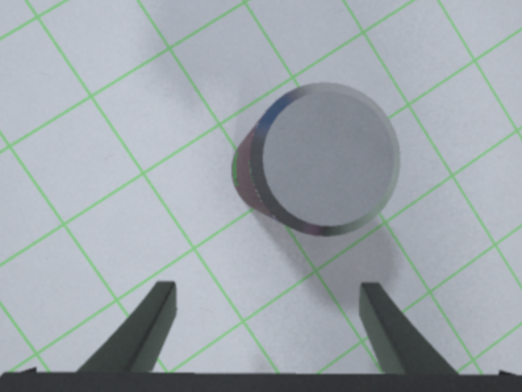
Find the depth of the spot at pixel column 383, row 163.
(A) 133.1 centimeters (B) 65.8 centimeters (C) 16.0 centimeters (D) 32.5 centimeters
(C) 16.0 centimeters
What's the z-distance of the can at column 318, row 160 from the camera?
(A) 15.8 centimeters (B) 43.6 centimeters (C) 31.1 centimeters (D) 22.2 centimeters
(A) 15.8 centimeters
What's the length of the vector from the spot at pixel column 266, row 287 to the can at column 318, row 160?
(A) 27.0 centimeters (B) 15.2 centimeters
(B) 15.2 centimeters
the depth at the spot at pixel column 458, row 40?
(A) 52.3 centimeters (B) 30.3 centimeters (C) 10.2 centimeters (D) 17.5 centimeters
(B) 30.3 centimeters
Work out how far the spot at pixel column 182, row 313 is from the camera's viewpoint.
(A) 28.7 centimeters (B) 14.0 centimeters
(A) 28.7 centimeters
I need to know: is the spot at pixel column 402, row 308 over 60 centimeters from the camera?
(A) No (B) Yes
(A) No
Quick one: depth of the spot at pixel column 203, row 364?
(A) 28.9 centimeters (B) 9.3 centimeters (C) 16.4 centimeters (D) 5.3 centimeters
(A) 28.9 centimeters
